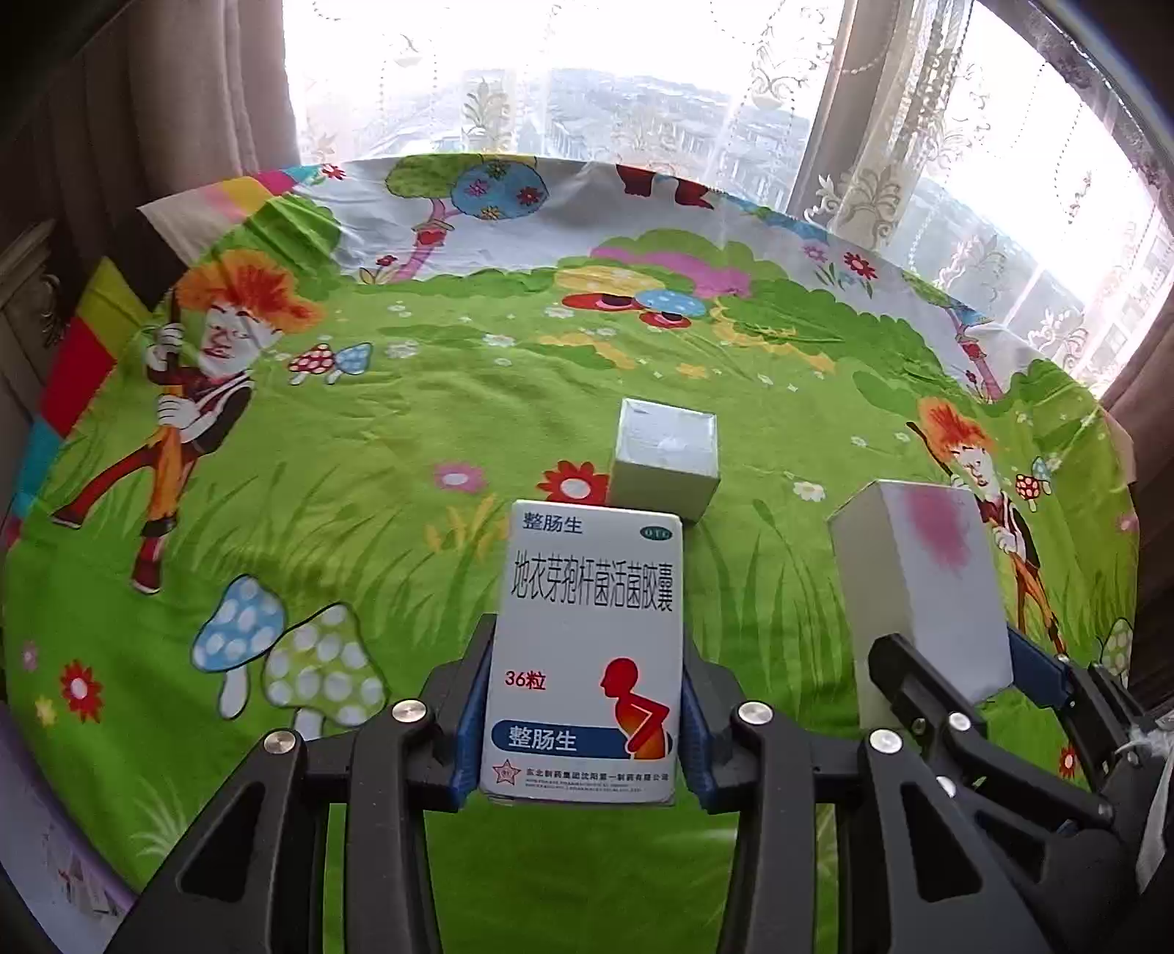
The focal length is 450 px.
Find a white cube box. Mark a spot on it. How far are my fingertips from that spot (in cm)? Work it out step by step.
Where the fingertips would meet: at (578, 625), depth ≈ 13.1 cm
White cube box: at (666, 448), depth ≈ 18.6 cm
Forward = object depth − fingertip depth = 18.6 − 13.1 = 5.5 cm
Right of the fingertips ≈ 3.7 cm
Down from the fingertips ≈ -5.9 cm
Total distance = √(forward² + right² + down²) = √(5.5² + 3.7² + (-5.9)²) = 8.9 cm
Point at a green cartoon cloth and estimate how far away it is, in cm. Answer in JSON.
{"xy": [295, 461], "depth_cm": 20.6}
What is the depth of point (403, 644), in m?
0.163
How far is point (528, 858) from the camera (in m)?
0.123
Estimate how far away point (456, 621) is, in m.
0.171
